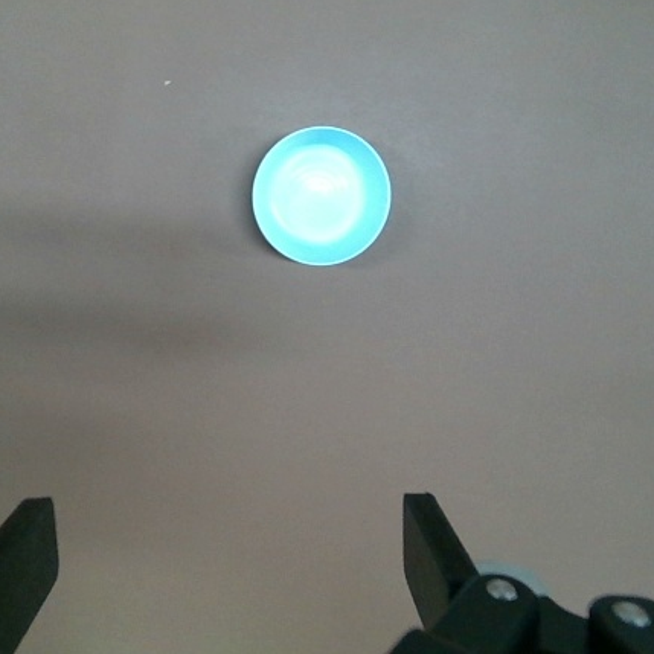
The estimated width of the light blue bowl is 0.123 m.
